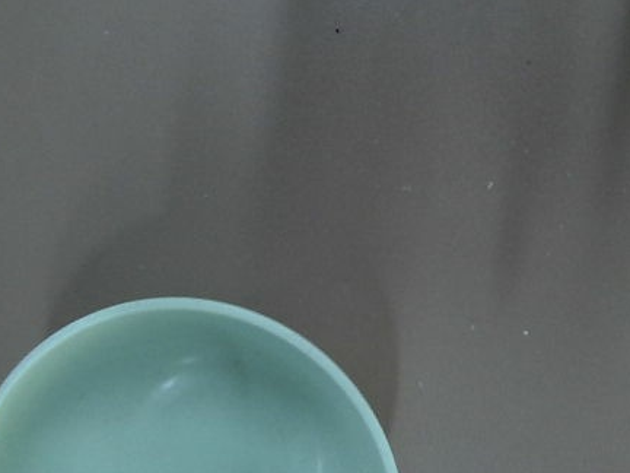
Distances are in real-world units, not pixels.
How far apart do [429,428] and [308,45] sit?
14.7 cm

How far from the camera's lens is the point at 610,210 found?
0.792 feet

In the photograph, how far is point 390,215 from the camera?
0.25m

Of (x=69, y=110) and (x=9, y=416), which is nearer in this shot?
(x=9, y=416)

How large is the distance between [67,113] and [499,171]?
16.1 cm

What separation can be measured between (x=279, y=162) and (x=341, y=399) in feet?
0.30

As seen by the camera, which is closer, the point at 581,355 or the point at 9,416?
the point at 9,416

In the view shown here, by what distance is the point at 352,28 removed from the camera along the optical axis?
0.25m

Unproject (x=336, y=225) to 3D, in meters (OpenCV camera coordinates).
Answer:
(0.008, -0.004, 0.249)

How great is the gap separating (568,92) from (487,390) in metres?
0.11

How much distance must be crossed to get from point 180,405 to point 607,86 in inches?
7.60

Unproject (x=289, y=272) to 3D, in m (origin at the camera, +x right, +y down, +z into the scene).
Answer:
(-0.010, 0.013, 0.250)

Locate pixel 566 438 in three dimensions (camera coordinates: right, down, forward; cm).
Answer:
(9.2, 7.4, 24.5)

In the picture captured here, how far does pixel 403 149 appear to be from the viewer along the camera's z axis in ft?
0.81

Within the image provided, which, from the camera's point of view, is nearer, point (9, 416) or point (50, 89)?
point (9, 416)

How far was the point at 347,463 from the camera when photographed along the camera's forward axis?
0.23 metres

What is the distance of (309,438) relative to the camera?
0.818 feet

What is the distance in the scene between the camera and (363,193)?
0.812 feet

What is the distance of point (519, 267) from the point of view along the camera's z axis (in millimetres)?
244

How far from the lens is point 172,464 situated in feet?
0.83

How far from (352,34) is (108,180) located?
0.10m
